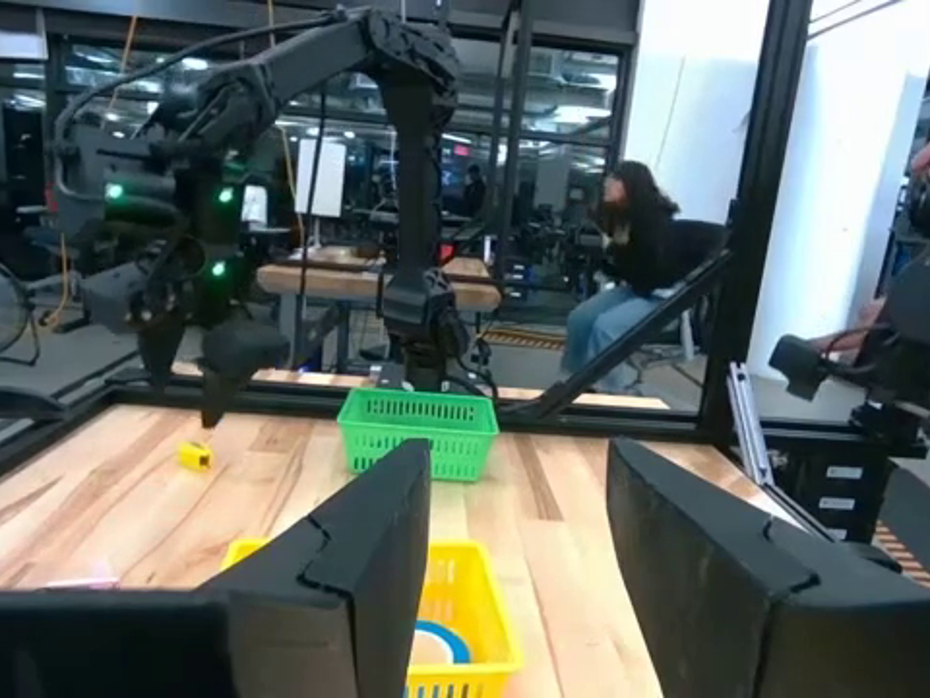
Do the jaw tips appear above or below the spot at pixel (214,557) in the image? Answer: Above.
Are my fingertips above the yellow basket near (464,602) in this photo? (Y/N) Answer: Y.
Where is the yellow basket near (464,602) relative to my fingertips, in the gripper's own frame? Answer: 12 millimeters to the left, 220 millimeters down, 215 millimeters forward.
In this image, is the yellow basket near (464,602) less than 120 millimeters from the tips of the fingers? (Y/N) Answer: N.
